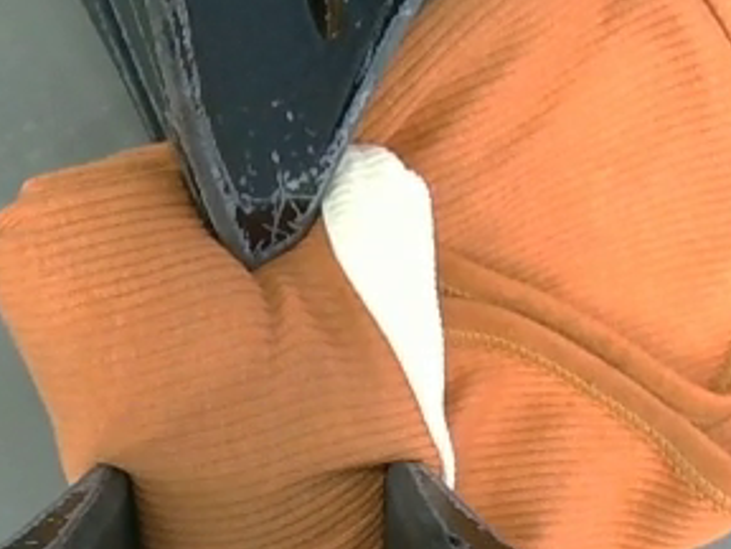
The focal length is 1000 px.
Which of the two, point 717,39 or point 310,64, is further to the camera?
point 717,39

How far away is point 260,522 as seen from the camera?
0.133m

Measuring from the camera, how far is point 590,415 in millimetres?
162

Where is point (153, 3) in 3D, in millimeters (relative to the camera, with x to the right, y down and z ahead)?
(-21, -27, 101)

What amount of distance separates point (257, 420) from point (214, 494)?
12 mm

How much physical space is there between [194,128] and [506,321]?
6.4 cm

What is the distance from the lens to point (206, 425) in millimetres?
131

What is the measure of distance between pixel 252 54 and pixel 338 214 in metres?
0.032

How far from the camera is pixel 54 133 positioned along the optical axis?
0.156 metres

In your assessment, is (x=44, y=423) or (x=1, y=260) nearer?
(x=1, y=260)

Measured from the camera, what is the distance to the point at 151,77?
12.2 cm

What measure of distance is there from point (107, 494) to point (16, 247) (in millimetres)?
35

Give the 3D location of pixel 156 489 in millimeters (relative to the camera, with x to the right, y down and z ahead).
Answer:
(-29, 29, 132)

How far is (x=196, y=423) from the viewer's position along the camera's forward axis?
131mm

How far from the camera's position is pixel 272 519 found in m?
0.133

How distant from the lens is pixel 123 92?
0.521ft

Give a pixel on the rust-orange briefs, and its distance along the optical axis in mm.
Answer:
(610, 191), 167 mm
